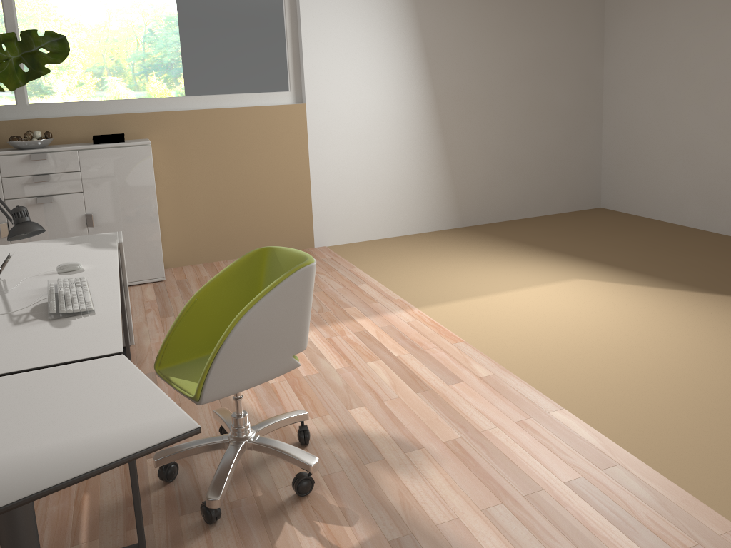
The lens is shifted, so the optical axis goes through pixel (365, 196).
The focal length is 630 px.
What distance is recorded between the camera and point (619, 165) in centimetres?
660

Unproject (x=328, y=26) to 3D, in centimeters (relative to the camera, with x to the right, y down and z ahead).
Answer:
(-32, -149, 548)

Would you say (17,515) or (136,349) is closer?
(17,515)

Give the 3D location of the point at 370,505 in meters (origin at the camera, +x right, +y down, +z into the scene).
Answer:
(0.02, 1.07, 2.16)

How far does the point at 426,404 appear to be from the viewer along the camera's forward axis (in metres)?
2.83

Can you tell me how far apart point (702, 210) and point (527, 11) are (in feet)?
8.19

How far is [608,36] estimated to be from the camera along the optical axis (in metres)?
6.54

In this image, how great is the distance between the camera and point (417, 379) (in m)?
3.07

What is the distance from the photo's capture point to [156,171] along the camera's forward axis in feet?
16.8

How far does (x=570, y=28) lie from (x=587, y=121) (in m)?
0.99

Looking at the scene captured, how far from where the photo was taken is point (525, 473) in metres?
2.30

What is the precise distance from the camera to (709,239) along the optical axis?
5401 millimetres

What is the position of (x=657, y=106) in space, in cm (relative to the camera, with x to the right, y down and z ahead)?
(282, -86, 605)

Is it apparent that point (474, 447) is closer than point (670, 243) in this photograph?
Yes

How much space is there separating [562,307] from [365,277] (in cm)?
148

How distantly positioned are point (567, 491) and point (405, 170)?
3.99 metres

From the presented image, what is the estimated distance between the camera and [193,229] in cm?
530

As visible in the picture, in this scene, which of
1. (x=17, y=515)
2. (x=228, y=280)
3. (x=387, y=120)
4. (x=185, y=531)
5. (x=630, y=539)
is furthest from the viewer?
(x=387, y=120)

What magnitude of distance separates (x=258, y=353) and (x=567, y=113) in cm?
525

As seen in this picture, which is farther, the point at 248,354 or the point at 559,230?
the point at 559,230

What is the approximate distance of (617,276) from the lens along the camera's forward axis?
4515mm

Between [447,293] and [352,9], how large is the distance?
8.87ft

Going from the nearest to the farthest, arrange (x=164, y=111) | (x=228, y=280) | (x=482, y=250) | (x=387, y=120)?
(x=228, y=280), (x=164, y=111), (x=482, y=250), (x=387, y=120)
